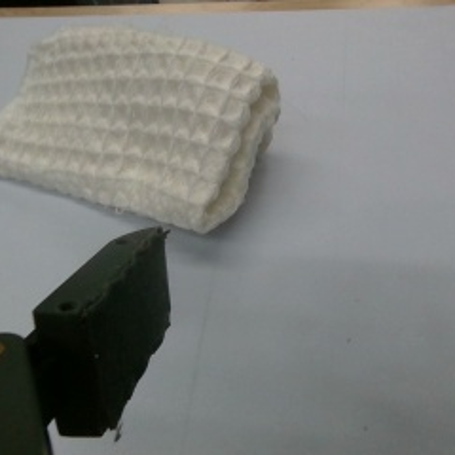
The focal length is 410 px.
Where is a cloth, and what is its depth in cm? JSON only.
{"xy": [137, 122], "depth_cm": 18.7}
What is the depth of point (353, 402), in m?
0.128
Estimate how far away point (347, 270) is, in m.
0.164
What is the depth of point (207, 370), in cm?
14.0
